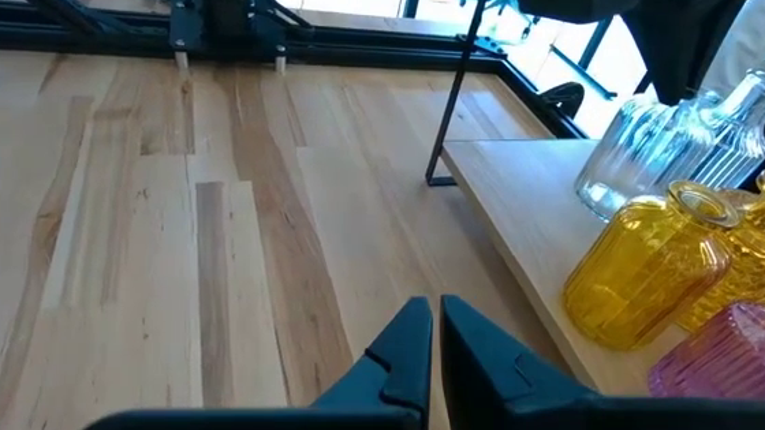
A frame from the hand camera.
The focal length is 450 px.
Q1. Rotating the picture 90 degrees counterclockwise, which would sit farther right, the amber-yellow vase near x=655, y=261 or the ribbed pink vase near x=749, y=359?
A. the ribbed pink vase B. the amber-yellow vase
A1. A

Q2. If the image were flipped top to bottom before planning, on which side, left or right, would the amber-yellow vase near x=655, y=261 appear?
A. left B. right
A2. B

